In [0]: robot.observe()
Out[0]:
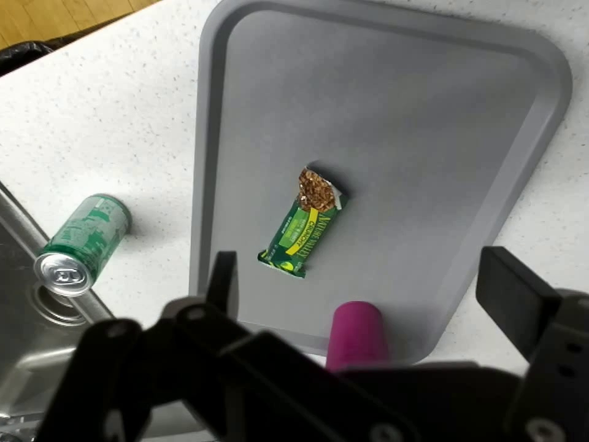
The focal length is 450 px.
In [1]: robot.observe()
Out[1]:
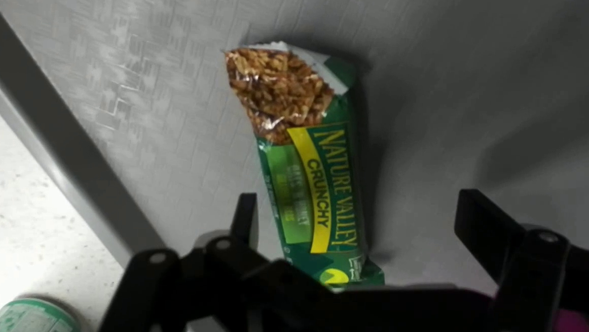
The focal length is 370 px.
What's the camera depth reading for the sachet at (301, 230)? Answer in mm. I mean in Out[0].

456 millimeters.

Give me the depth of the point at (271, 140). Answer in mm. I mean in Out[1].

Depth: 145 millimeters.

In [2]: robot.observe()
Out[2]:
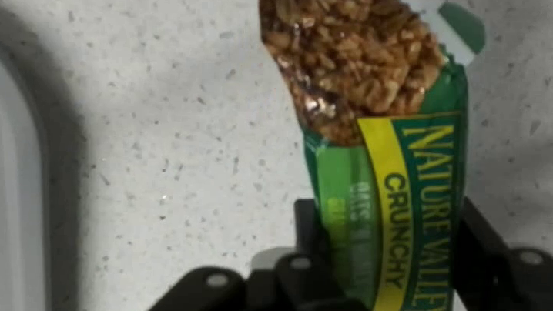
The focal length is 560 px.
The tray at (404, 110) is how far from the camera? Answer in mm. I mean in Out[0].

397 millimeters or so.

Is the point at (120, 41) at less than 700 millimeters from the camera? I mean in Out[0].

Yes

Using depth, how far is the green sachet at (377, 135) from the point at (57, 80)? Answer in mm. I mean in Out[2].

Best guess: 123 millimeters.

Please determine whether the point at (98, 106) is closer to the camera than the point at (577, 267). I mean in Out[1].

No

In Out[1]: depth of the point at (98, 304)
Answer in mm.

Looks like 239 millimeters.

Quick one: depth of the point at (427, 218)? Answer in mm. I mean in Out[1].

I'd estimate 193 millimeters.

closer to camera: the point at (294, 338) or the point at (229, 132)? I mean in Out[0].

Looks like the point at (229, 132).

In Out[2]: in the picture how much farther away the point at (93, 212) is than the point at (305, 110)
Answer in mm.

Roughly 84 millimeters.

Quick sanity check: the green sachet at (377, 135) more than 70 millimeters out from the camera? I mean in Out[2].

Yes

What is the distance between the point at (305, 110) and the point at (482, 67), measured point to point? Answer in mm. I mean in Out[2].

Roughly 89 millimeters.

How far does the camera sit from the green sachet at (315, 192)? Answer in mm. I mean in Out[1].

Somewhere near 153 millimeters.

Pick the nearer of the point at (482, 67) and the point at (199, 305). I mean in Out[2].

The nearer one is the point at (199, 305).

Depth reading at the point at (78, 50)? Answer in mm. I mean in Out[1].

It's 162 millimeters away.

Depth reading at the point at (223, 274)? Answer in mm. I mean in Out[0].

That's 137 millimeters.

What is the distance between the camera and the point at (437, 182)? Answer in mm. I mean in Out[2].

Roughly 142 millimeters from the viewpoint.

